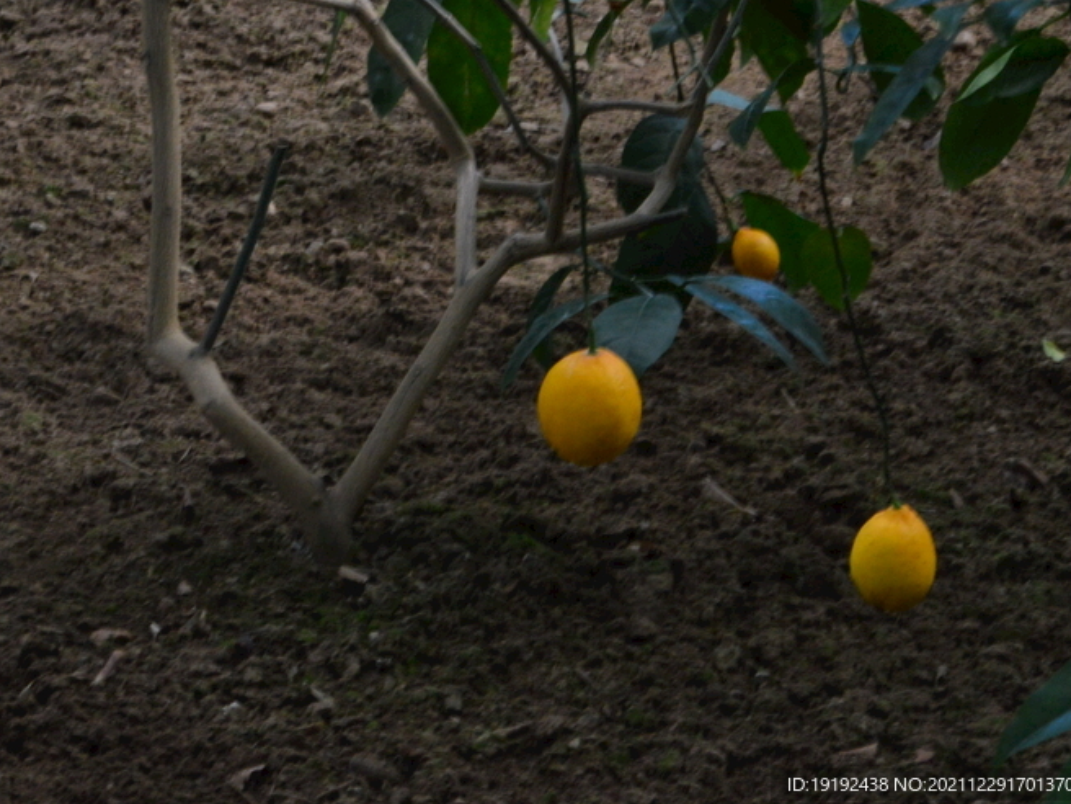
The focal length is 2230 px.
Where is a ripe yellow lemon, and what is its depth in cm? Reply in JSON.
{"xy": [590, 407], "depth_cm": 145.1}
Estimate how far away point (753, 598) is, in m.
1.715
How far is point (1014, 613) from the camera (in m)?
1.667
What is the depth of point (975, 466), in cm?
182.1
